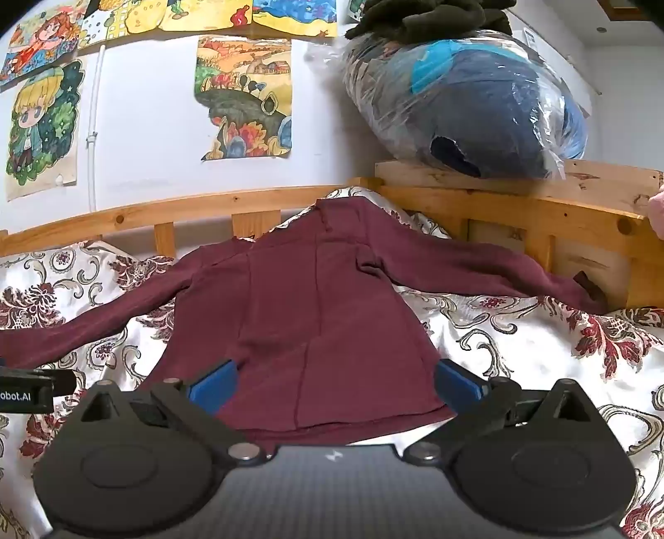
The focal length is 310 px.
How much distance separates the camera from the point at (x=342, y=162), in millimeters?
Approximately 781 mm.
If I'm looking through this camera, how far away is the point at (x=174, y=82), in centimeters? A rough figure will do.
It's 58 cm away.
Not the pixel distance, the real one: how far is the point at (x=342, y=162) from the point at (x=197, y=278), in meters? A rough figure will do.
It's about 0.52 m.
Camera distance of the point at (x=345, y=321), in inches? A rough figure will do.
12 in from the camera.
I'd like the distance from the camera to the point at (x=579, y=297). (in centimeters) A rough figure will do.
It's 28 cm away.
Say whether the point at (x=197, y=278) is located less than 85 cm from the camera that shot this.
yes
